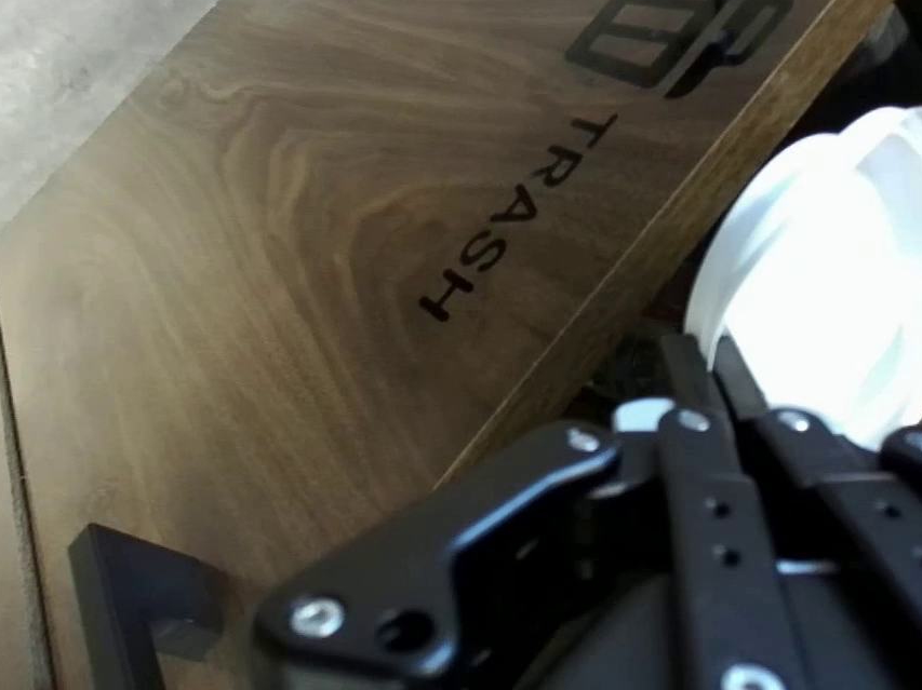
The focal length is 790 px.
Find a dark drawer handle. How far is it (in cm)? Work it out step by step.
Position in the image: (142, 603)
Edges: (78, 606), (226, 606)
Apparent size = 226 - 78 = 148 px
Physical size ≈ 3.7 cm
Depth = focal length * physical size / apparent size = 790 * 3.7 / 148 = 19.8 cm
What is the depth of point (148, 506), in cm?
26.3
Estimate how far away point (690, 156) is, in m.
0.212
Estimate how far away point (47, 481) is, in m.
0.313
